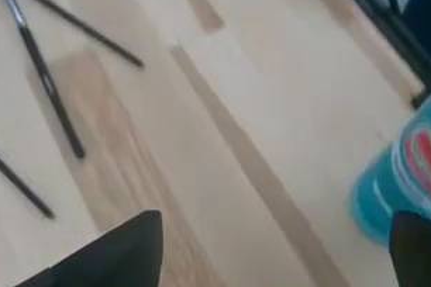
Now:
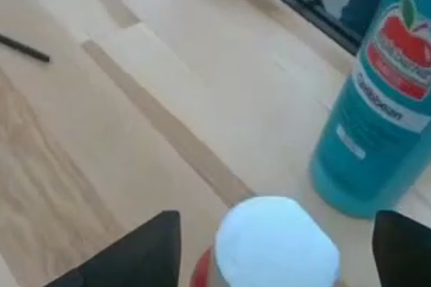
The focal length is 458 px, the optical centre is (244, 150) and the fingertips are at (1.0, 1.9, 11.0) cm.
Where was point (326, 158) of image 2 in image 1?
[362, 199]
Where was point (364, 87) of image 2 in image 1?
[397, 169]
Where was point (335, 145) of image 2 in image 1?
[370, 195]
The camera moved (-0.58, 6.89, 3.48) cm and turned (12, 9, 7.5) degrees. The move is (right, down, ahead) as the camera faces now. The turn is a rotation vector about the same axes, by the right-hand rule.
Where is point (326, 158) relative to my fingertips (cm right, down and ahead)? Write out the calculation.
In image 1: (362, 199)
Lens distortion: small
With the camera's turn undone = (362, 199) rotated by (-12, -9, -7.5) degrees = (303, 285)
Disparity in y = 285 - 158 = 127 px
Pixels from centre = 285 - 150 = 135 px
Depth = (focal length * move down - pixels from centre * move ahead) / disparity = (458 * 6.89 - 135 * 3.48) / 127 = (3155.62 - 469.8) / 127 = 2685.82 / 127 = 21.1 cm
Right of the camera = (x - centre x) * depth / focal length = (326 - 244) * 21.1 / 458 = 3.8 cm
Down from the camera = (y - centre y) * depth / focal length = (158 - 150) * 21.1 / 458 = 0.4 cm
Offset = (right, down, depth) - fingertips = (3.8, 0.4, 21.1) - (1.0, 1.9, 11.0) = (2.8, -1.5, 10.1) cm
Between the fingers? no
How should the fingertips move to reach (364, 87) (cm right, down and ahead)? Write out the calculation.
In image 1: (397, 169)
Lens distortion: small
With the camera's turn undone = (397, 169) rotated by (-12, -9, -7.5) degrees = (331, 249)
Disparity in y = 249 - 87 = 162 px
Pixels from centre = 249 - 150 = 99 px
Depth = (focal length * move down - pixels from centre * move ahead) / disparity = (458 * 6.89 - 99 * 3.48) / 162 = (3155.62 - 344.52) / 162 = 2811.1 / 162 = 17.4 cm
Right of the camera = (x - centre x) * depth / focal length = (364 - 244) * 17.4 / 458 = 4.6 cm
Down from the camera = (y - centre y) * depth / focal length = (87 - 150) * 17.4 / 458 = -2.4 cm
Offset = (right, down, depth) - fingertips = (4.6, -2.4, 17.4) - (1.0, 1.9, 11.0) = (3.6, -4.3, 6.4) cm
Between the fingers? no
